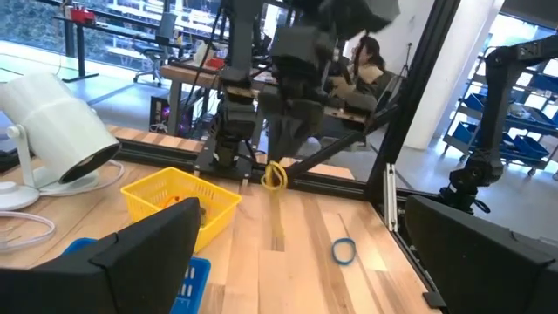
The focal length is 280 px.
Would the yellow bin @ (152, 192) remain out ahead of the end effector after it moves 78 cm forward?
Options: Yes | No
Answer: No
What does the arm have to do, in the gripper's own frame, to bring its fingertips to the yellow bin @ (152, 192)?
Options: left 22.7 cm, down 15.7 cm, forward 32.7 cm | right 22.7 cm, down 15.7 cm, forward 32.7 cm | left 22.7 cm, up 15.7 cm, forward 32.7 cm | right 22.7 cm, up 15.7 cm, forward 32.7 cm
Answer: left 22.7 cm, down 15.7 cm, forward 32.7 cm
